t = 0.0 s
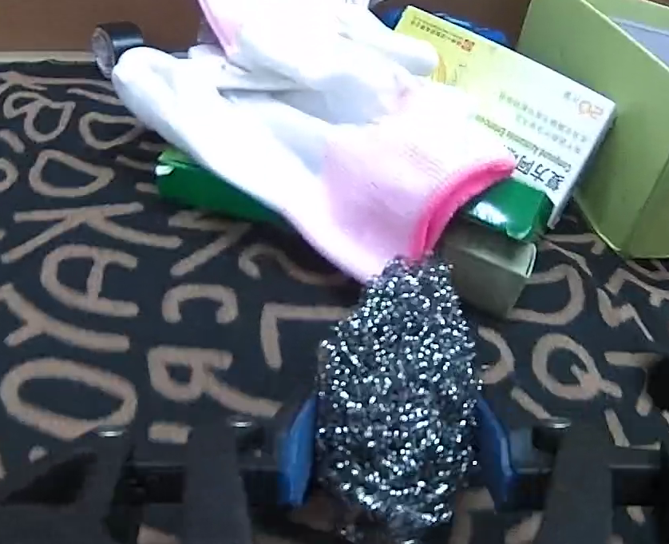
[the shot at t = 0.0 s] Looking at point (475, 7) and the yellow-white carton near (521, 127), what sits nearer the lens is the yellow-white carton near (521, 127).
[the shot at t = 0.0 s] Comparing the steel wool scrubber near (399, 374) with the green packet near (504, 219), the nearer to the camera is the steel wool scrubber.
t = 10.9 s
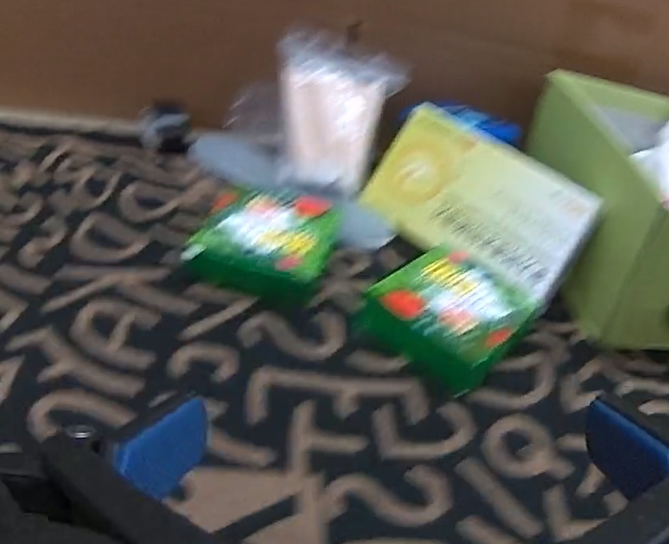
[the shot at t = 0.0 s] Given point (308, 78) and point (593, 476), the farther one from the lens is point (308, 78).
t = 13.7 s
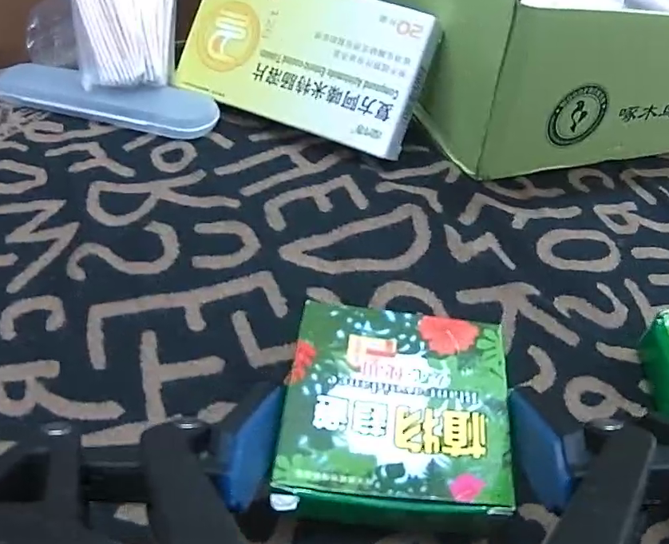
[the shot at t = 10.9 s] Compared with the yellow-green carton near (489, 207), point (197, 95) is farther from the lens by 0.09 m.
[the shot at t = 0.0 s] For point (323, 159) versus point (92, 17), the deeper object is point (92, 17).
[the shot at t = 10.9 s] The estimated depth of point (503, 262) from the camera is 0.29 m.
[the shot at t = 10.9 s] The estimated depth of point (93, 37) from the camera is 0.36 m.
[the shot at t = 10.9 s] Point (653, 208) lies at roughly 0.24 m from the camera.
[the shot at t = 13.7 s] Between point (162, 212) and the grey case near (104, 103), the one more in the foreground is point (162, 212).
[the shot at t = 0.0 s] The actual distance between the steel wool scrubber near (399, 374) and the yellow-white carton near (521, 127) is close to 0.17 m.
